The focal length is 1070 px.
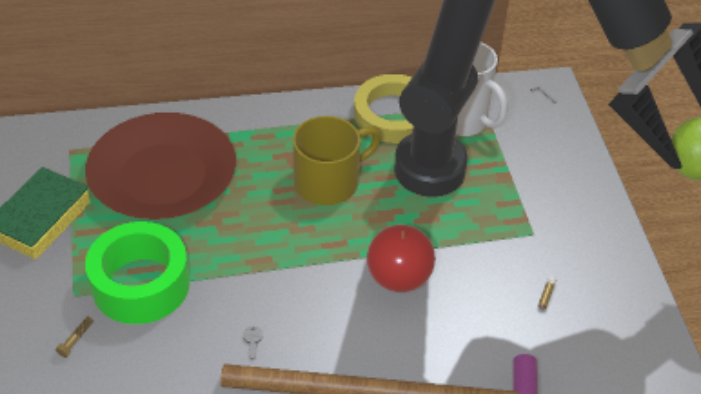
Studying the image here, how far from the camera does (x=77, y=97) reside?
1.845m

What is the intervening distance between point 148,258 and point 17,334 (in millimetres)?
170

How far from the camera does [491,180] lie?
1.374m

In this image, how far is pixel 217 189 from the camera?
1328 mm

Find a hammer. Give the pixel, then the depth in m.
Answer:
(409, 393), 1.132 m

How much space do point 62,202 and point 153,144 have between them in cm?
15.6

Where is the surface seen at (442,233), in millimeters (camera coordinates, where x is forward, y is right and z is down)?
(1312, 113, 45)

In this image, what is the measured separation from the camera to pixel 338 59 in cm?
187.5

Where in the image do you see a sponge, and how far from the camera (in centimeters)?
(39, 213), 128.0 centimeters

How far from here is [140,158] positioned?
138.0 centimetres

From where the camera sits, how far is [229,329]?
1.211 metres

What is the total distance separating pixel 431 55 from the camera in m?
1.217

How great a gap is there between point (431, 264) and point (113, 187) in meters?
0.413

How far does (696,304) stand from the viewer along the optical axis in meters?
2.335

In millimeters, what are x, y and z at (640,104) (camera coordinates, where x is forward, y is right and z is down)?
(1083, 295, -94)
